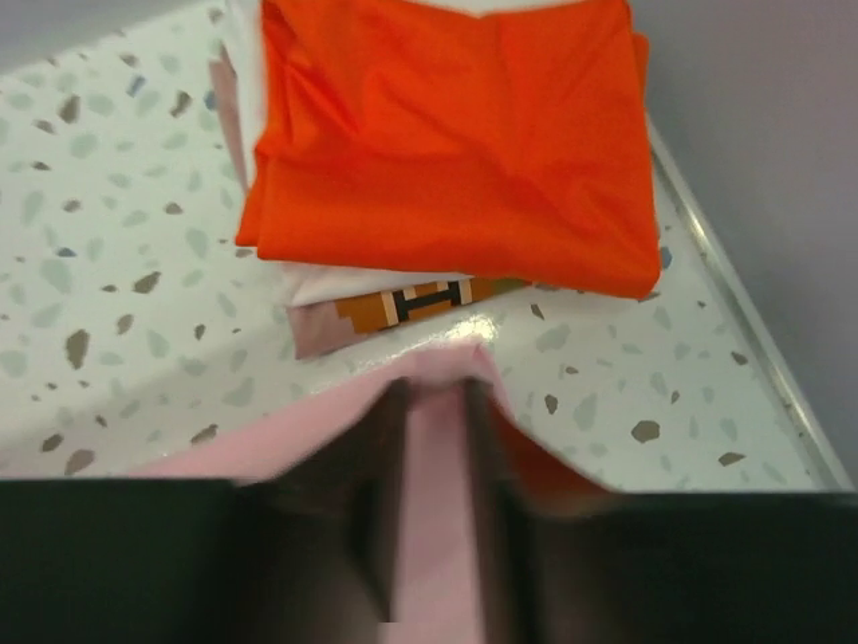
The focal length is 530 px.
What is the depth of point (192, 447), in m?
0.325
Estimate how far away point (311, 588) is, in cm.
6.1
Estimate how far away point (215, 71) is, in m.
0.351
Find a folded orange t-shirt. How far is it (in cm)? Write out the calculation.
Location: (455, 133)
Edge pixels: (242, 153), (649, 149)
Size in the image = √((649 − 242)² + (153 − 149)²) = 407 px
Physical size ≈ 23.7 cm
Distance = focal length × physical size / size in the image = 530 × 23.7 / 407 = 30.9 cm
